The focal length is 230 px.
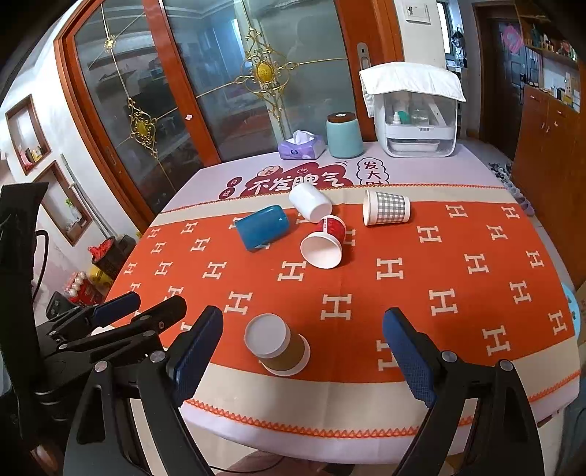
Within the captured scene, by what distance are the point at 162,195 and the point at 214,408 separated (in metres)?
1.32

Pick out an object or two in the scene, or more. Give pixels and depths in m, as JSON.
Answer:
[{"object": "brown paper cup", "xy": [279, 348], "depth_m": 0.238}]

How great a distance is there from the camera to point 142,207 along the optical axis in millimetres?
1198

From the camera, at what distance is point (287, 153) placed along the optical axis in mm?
731

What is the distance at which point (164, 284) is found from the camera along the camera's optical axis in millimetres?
465

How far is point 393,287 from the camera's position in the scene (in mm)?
345

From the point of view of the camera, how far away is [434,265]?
0.35 m

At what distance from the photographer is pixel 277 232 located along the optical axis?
1.522 ft

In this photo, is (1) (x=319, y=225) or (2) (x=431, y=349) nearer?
(2) (x=431, y=349)

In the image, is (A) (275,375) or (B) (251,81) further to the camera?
(B) (251,81)

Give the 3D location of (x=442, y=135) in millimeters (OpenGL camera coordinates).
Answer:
(428, 356, -524)

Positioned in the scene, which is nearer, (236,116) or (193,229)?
(193,229)

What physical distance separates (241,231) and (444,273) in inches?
15.36

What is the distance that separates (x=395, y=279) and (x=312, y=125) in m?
0.71

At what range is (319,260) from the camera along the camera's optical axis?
40.1 centimetres

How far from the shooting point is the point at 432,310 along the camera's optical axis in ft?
0.98

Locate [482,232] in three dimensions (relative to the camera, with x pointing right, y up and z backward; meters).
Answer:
(0.384, 0.040, -0.366)

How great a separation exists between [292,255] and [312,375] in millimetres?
232
